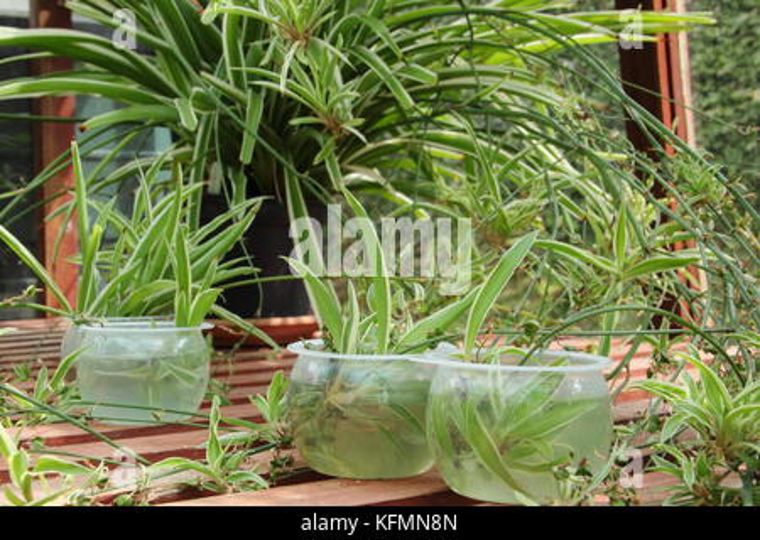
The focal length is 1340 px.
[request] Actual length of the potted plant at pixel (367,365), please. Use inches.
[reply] 6.0 inches
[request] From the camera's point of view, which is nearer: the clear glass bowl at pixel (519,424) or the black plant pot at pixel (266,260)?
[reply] the clear glass bowl
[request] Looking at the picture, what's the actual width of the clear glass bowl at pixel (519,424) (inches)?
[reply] 3.8 inches
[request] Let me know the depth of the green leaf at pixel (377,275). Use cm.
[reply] 77.4 centimetres
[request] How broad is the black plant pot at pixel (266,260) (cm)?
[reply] 11.5 centimetres
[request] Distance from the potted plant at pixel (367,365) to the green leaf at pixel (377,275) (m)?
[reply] 0.052 metres
